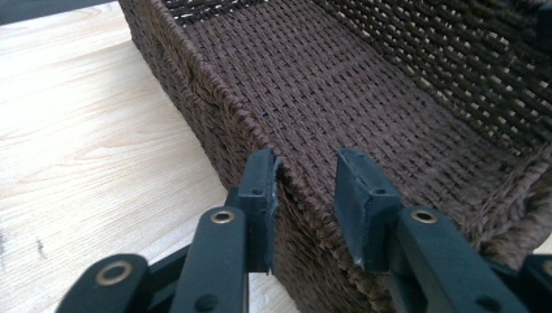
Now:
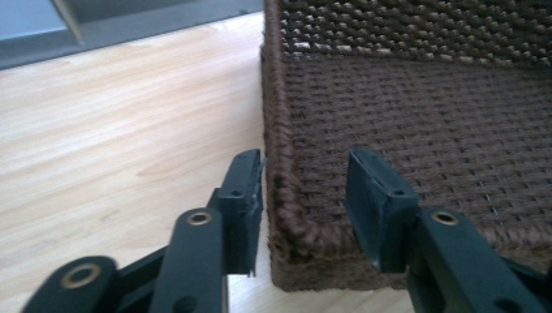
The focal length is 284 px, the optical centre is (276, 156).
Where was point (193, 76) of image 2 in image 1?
[69, 52]
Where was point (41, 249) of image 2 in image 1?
out of view
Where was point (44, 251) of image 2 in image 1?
out of view
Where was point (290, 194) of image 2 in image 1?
moved
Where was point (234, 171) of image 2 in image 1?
on the gripper
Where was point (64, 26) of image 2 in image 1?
out of view
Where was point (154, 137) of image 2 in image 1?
[18, 107]
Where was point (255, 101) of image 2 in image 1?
[129, 69]
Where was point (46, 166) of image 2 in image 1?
out of view
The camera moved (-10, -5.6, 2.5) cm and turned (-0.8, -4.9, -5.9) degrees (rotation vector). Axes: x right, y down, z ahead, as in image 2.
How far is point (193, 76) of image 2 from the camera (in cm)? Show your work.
Same point in image 1: (69, 52)
Lens distortion: small
Corrected for the turn = (69, 52) rotated by (0.8, 4.9, 5.9) degrees = (114, 35)
Parallax in x = 114 - 193 = -79 px
Pixels from centre = 114 - 276 = -162 px
Depth = (focal length · move right - pixels from centre · move ahead) / parallax = (284 · (-10) - (-162) · 2.5) / (-79) = (-2840 - (-405)) / (-79) = -2435 / (-79) = 30.8 cm
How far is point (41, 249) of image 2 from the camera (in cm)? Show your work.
Same point in image 1: out of view, so can't triangulate
Depth by eye ≈ 19.6 cm
